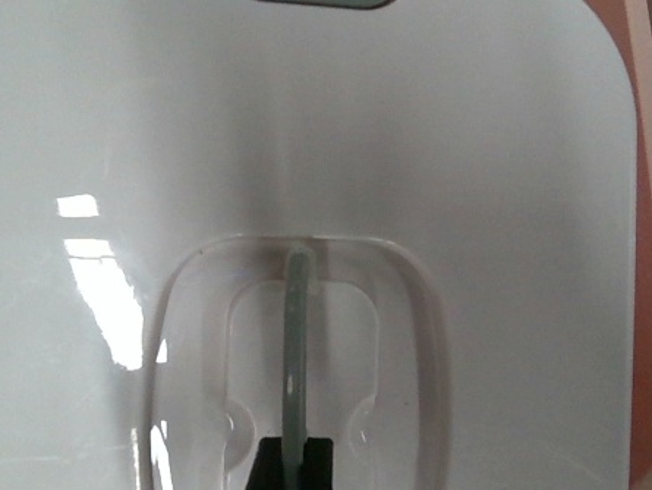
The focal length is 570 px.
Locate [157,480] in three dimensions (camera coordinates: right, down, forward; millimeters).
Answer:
(-55, 77, 183)

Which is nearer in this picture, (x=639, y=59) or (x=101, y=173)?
(x=101, y=173)

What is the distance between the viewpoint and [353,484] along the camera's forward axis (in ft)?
0.620

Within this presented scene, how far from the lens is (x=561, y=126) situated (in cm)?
19.9

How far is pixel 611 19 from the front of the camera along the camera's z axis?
0.974ft

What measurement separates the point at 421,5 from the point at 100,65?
0.107m

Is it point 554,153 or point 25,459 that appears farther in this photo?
point 554,153

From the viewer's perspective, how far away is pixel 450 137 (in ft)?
0.638

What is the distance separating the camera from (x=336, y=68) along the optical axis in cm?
18.9

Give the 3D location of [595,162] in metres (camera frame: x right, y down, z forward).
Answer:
(0.095, -0.029, 0.200)

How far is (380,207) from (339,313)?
0.038 metres

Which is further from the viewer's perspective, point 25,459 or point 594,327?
point 594,327

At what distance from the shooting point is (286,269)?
184 mm

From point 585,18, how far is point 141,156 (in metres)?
0.159

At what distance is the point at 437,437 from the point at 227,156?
11.8 cm

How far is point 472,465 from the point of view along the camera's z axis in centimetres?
19.2

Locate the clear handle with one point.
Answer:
[295, 341]

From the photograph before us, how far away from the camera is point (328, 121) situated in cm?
19.0
